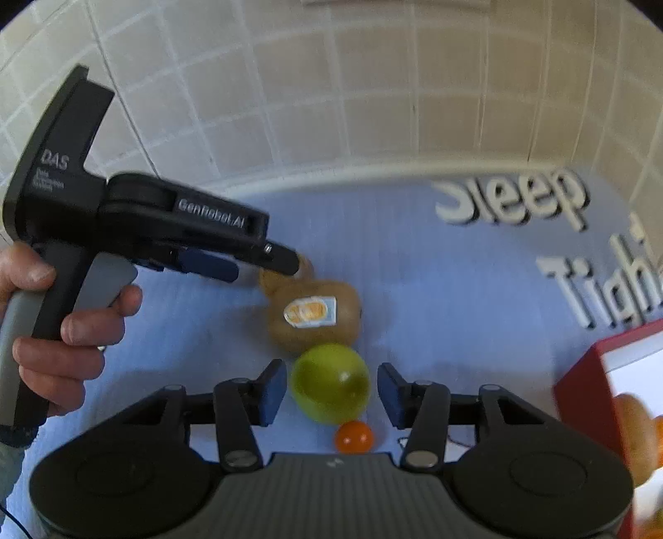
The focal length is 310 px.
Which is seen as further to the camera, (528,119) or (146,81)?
(528,119)

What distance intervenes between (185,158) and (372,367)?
11.54 inches

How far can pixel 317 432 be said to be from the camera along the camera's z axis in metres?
0.19

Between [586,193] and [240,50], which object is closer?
[240,50]

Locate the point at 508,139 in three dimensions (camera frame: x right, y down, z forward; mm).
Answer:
(198, -174, 281)

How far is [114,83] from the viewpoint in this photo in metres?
0.20

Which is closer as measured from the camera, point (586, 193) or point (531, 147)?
point (586, 193)

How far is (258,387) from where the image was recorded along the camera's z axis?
0.10 m

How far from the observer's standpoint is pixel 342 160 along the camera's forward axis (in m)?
0.31

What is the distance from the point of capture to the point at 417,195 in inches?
11.49

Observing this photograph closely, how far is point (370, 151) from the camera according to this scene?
0.30 metres

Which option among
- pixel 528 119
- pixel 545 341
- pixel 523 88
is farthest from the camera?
pixel 528 119

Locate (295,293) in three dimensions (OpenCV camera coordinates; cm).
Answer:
(-2.5, 0.1, 20.2)

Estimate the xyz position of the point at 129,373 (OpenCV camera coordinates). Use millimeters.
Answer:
(-182, 71, 225)

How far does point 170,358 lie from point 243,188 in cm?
20.4

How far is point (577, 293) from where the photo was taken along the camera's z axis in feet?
0.69

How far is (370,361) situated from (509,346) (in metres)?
0.10

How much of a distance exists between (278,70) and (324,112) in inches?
2.49

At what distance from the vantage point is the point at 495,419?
0.219 feet

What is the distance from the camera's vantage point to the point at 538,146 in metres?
0.28

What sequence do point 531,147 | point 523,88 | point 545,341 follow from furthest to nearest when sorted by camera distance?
point 531,147
point 523,88
point 545,341

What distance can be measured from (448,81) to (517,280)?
0.657ft

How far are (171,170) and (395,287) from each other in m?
0.28
